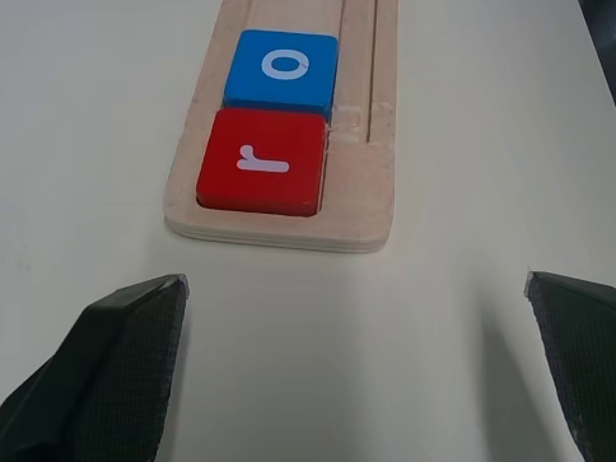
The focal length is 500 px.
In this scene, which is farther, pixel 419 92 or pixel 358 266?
pixel 419 92

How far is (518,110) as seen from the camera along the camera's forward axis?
15.4cm

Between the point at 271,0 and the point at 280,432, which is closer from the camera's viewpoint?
the point at 280,432

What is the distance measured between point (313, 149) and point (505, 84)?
73mm

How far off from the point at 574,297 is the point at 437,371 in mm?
37

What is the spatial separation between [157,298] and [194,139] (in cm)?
6.2

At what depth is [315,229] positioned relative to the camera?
0.123 m

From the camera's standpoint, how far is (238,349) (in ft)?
0.371

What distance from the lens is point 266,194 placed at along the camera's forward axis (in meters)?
0.123

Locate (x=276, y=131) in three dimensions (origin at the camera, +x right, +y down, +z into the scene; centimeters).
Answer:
(-0.8, -2.6, 13.3)

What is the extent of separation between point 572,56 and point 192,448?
0.545ft

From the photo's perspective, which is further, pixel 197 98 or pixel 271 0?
pixel 271 0

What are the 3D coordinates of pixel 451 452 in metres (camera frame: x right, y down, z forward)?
(0.030, 0.046, 0.101)

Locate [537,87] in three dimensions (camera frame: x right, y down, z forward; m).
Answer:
(0.073, -0.046, 0.159)

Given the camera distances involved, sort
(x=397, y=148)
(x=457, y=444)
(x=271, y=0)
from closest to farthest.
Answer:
1. (x=457, y=444)
2. (x=397, y=148)
3. (x=271, y=0)

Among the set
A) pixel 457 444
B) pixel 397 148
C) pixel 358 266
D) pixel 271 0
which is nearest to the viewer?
pixel 457 444

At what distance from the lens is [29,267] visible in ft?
0.411

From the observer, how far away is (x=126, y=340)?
7.4 cm

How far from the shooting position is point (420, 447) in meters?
0.102

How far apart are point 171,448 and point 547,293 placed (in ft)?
0.263

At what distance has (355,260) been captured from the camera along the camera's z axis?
12.5 centimetres

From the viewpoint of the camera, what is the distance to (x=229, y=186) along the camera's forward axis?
0.409 ft
